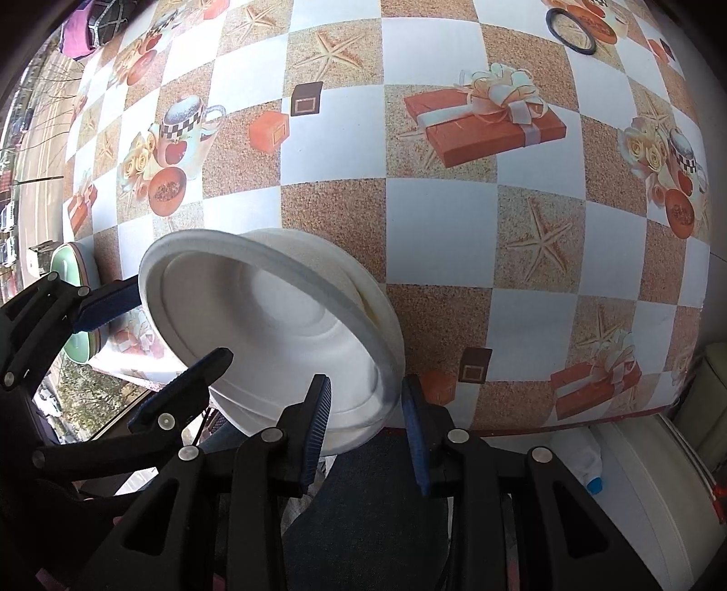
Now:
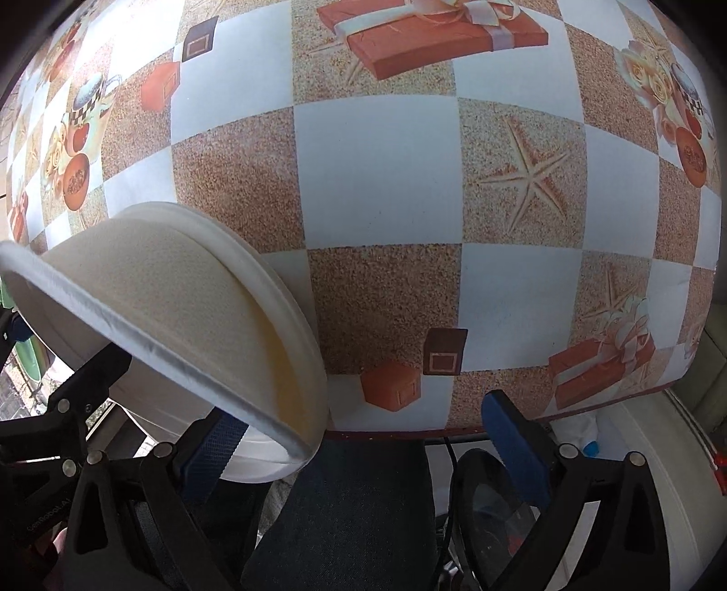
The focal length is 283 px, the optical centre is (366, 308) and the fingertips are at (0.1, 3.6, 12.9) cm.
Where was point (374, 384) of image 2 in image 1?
[422, 386]
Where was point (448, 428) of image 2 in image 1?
[472, 429]
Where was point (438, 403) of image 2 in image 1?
[467, 405]
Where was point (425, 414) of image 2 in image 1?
[458, 414]
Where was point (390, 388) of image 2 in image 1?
[432, 390]
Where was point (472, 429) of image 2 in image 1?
[490, 431]
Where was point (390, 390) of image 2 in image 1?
[432, 392]
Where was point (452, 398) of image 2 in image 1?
[477, 402]
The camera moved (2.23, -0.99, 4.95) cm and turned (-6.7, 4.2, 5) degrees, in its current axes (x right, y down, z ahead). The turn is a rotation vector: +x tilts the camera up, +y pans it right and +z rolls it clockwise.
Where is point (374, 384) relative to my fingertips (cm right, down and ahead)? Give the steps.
In image 1: (422, 386)
Lens distortion: small
Without the rotation = (422, 386) rotated by (6.7, -4.2, -5) degrees = (405, 347)
Shift in y = 347 − 384 = -37 px
Pixels from centre = 347 − 308 = 39 px
Depth = (focal length × move down − pixels from centre × move ahead) ÷ shift = (283 × (-0.99) − 39 × 4.95) ÷ (-37) = (-280.17 − 193.05) ÷ (-37) = -473.22 ÷ (-37) = 12.8 cm
Right of the camera = (x − centre x) × depth ÷ focal length = (374 − 366) × 12.8 ÷ 283 = 0.4 cm
Down from the camera = (y − centre y) × depth ÷ focal length = (384 − 308) × 12.8 ÷ 283 = 3.4 cm
From the fingertips = (right, down, depth) − fingertips = (0.4, 3.4, 12.8) − (0.1, 3.6, 12.9) = (0.3, -0.2, -0.1) cm
Is that point where the fingertips would close? yes
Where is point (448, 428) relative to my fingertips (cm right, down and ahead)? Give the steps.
In image 1: (472, 429)
Lens distortion: too large to triangulate
Depth by eye ≈ 14.4 cm
Right of the camera ≈ 4.6 cm
Down from the camera ≈ 6.8 cm
From the fingertips = (right, down, depth) − fingertips = (4.6, 6.8, 14.4) − (0.1, 3.6, 12.9) = (4.5, 3.2, 1.5) cm
Is that point where the fingertips would close? no
